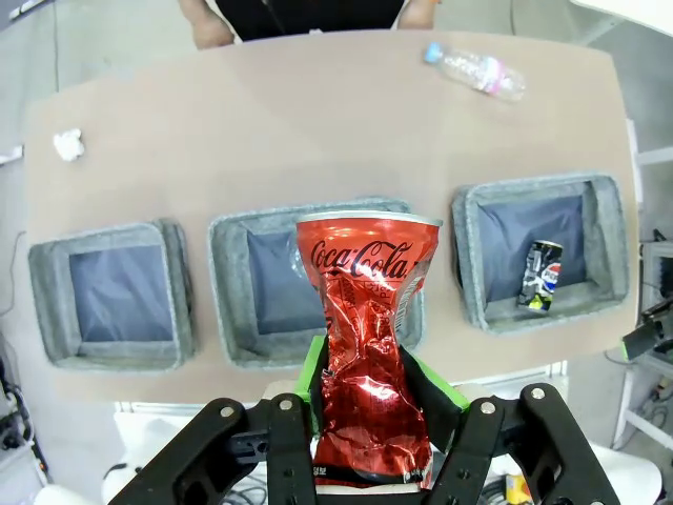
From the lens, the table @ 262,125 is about 564 millimetres away.
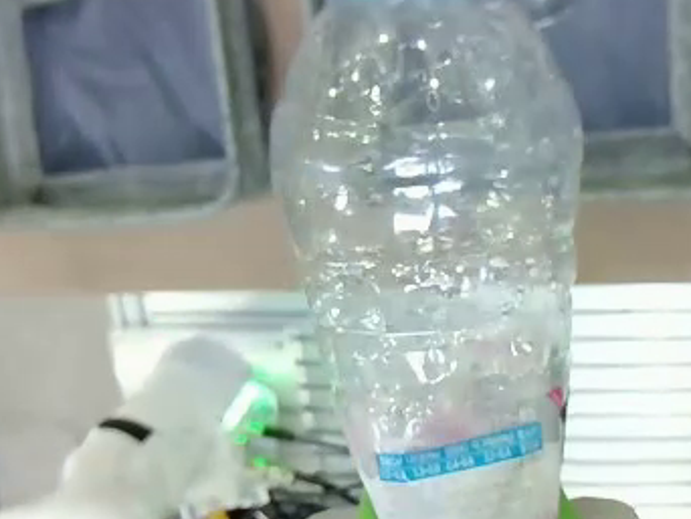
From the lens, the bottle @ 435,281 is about 96 millimetres away.
